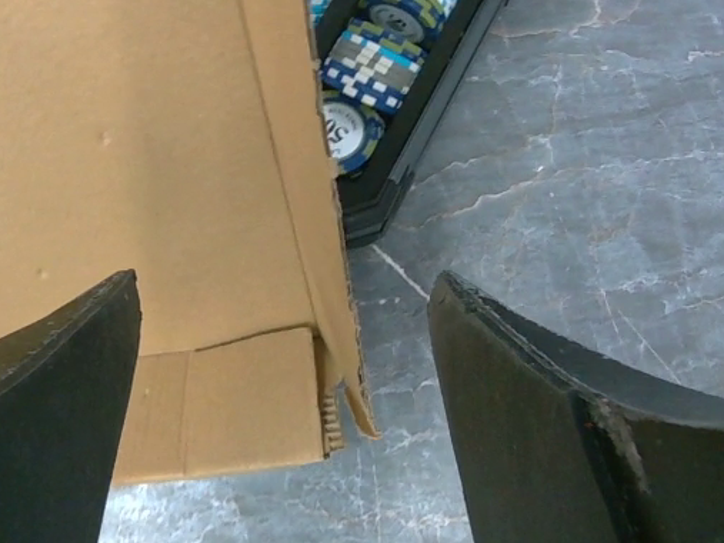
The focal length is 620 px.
<question>How much further along its pointing direction must the tool tip go to reach the level of the poker chip seen at 353,122, in centimetres?</question>
<answer>About 11.9 centimetres.</answer>
<question>Find the left/right offset of the black case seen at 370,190 relative to the tips of the gripper. Measure in centimetres.</question>
<answer>About 3.5 centimetres to the right, I think.</answer>
<question>The cardboard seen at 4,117 is how far from the camera, in centimetres?</question>
<answer>20.2 centimetres from the camera.</answer>
<question>if the hand moves 5 centimetres straight ahead, does it still fall short of the black case</question>
<answer>Yes</answer>
<question>If you want to line up with the cardboard, is it a left or a right move?</question>
<answer>Left.</answer>
